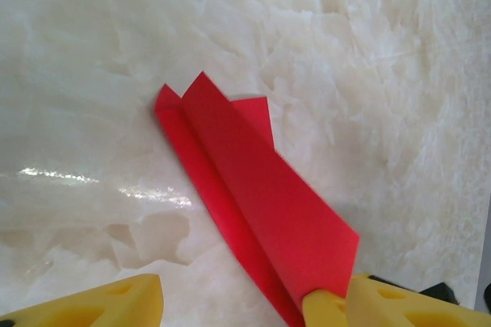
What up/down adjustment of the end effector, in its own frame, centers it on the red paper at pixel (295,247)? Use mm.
down 25

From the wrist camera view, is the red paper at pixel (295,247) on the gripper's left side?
no

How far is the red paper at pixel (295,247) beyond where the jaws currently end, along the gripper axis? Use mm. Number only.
52

